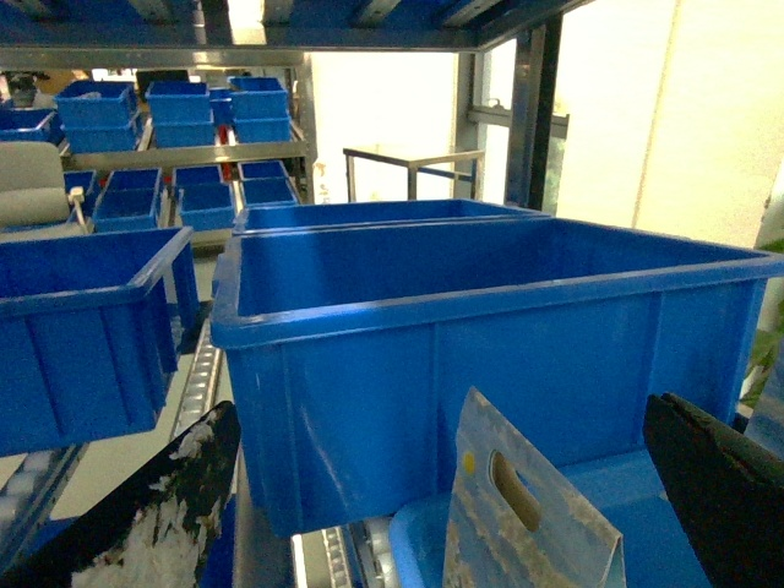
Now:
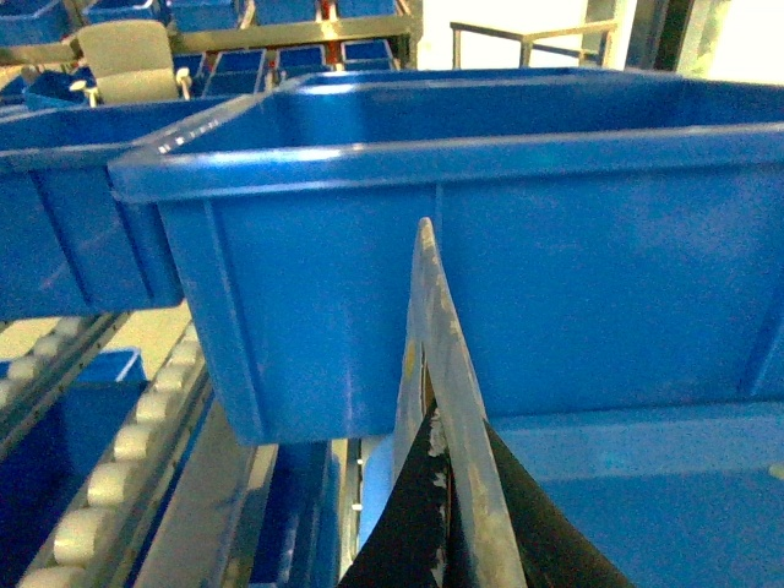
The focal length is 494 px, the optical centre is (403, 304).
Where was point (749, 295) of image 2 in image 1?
[624, 377]
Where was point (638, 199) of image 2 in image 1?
[553, 323]
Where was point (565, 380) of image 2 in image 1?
hidden
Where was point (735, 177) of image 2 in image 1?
[605, 306]
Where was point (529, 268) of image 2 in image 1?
[491, 373]
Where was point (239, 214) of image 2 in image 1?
[301, 354]
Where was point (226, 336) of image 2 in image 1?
[278, 444]
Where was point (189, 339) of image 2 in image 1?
hidden
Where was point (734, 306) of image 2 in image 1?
[617, 385]
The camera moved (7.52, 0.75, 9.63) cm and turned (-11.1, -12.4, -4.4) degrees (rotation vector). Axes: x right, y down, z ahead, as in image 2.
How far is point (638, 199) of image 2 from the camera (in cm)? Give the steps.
In image 1: (553, 323)
Lens distortion: small
With the camera's turn undone = (553, 323) rotated by (11.1, 12.4, 4.4) degrees = (684, 241)
Shift in x = 684 - 638 = 46 px
Pixels from centre = 684 - 403 = 281 px
Depth = (focal length * move right - pixels from centre * move ahead) / shift = (494 * 7.52 - 281 * 9.63) / 46 = (3714.88 - 2706.03) / 46 = 1008.85 / 46 = 21.9 cm
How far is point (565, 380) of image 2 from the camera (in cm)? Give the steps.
In image 1: hidden, so can't triangulate
Estimated depth ~ 27.7 cm
